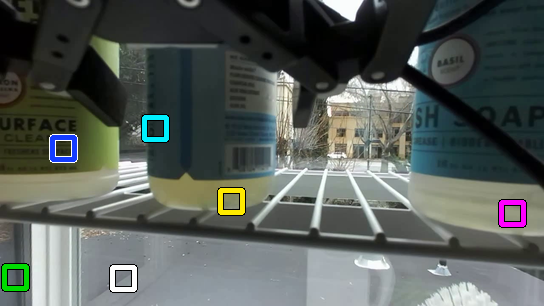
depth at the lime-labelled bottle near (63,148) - 159 millimetres
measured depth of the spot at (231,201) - 144 millimetres
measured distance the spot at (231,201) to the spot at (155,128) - 49 millimetres
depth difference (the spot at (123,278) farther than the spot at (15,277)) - 129 millimetres
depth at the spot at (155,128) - 146 millimetres
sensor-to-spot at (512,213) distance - 119 millimetres
